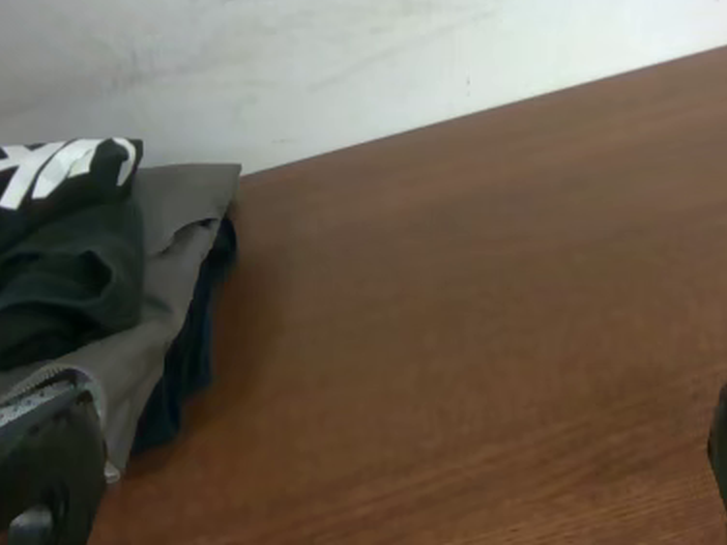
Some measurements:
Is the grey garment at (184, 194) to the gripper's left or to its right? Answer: Left
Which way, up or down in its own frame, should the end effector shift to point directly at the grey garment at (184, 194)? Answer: Down
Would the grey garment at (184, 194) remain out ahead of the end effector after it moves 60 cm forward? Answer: Nope
